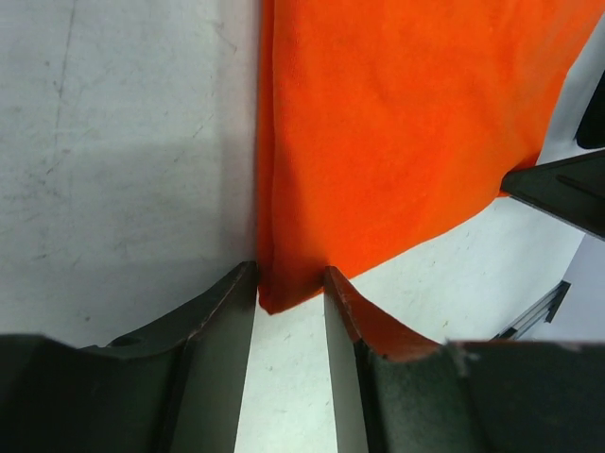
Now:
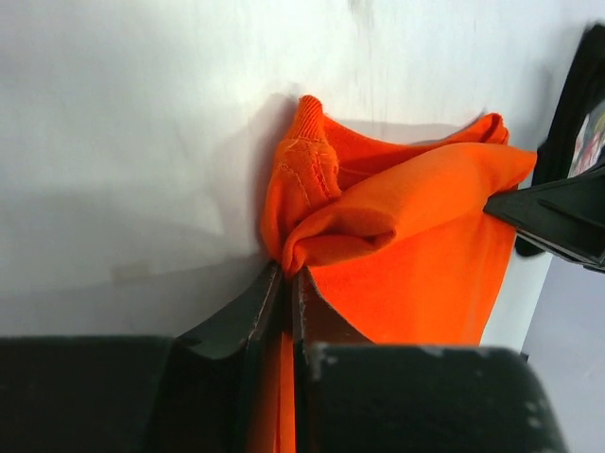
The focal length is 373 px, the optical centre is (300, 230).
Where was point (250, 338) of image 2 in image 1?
on the gripper
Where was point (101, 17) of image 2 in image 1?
out of view
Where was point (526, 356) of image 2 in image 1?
[567, 285]
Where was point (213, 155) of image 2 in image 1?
out of view
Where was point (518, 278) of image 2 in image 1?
hidden
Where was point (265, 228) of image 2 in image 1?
moved
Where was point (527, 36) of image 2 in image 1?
out of view
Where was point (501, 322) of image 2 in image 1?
[545, 234]
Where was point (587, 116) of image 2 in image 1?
out of view
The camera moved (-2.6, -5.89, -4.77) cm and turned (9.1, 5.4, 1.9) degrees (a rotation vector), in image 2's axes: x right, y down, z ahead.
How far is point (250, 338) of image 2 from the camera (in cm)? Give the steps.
In image 1: it moves with the camera, so can't triangulate
Depth ≈ 7.6 cm
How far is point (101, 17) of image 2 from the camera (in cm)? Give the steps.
In image 1: out of view, so can't triangulate
Depth ≈ 8.5 cm
